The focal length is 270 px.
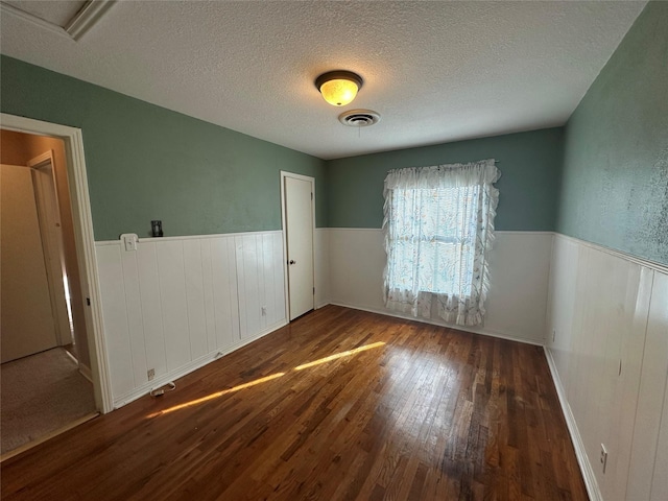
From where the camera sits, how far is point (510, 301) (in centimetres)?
317

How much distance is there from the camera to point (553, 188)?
2.88m

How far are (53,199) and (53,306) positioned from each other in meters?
1.22

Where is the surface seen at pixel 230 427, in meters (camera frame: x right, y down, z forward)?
(-0.73, 1.25, 1.88)

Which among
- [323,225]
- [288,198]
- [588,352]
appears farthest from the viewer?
[323,225]

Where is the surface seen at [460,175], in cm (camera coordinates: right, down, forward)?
(153, -90, 322)

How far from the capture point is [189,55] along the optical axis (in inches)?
60.9

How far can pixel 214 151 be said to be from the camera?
2.70 meters

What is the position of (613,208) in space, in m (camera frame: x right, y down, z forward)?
(1.45, -0.22, 1.38)

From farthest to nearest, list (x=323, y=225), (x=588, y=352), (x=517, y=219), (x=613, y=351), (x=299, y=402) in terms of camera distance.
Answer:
(x=323, y=225), (x=517, y=219), (x=299, y=402), (x=588, y=352), (x=613, y=351)

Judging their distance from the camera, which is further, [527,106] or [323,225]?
[323,225]

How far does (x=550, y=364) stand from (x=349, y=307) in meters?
2.61

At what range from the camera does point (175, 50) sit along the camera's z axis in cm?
150

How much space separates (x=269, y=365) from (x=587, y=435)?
2388 millimetres

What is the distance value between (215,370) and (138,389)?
2.00 ft

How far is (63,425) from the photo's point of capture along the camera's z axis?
6.22 feet

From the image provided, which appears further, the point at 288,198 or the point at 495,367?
the point at 288,198

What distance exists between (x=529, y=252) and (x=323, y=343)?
2591 millimetres

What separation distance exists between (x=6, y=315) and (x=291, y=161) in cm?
349

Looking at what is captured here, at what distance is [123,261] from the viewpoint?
208cm

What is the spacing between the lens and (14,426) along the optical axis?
1.87 meters

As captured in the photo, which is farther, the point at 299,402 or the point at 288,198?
the point at 288,198

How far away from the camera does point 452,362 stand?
2.69m
